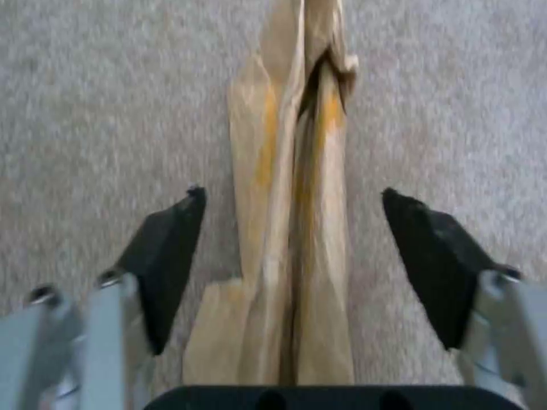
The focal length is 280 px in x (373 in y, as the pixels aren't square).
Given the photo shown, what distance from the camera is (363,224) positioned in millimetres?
173

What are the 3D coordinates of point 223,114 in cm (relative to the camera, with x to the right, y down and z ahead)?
(-3.1, -4.2, 16.6)

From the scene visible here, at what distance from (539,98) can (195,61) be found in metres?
0.291

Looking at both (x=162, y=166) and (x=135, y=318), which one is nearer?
(x=135, y=318)

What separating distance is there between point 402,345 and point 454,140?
12.4 centimetres

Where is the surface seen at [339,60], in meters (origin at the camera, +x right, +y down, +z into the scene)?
(0.030, -0.051, 0.127)

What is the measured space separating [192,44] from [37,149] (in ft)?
0.306

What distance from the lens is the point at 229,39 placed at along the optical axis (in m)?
0.178

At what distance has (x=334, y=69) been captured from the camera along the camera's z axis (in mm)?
131

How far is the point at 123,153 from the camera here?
0.148 metres

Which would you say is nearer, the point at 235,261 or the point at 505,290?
the point at 505,290

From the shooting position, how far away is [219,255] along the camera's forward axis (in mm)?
149

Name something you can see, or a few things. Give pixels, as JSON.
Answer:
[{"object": "tan paper", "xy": [290, 228]}]

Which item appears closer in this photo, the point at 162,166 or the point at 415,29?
the point at 162,166

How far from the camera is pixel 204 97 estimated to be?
0.543 ft

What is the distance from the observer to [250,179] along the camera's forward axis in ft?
0.460

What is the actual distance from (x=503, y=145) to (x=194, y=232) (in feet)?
0.806

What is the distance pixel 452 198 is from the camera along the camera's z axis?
0.641 feet
